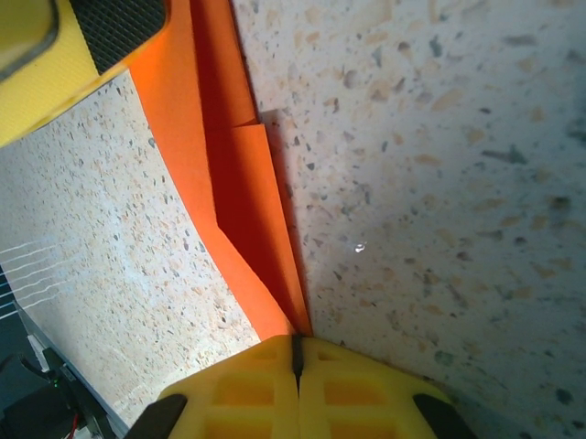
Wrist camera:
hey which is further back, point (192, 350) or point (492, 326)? point (192, 350)
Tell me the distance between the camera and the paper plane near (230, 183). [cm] 8
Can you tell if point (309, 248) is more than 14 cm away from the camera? no
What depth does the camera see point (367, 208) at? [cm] 7
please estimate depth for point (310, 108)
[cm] 7
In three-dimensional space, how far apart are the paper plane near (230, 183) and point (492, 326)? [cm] 6
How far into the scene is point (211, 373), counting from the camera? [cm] 7
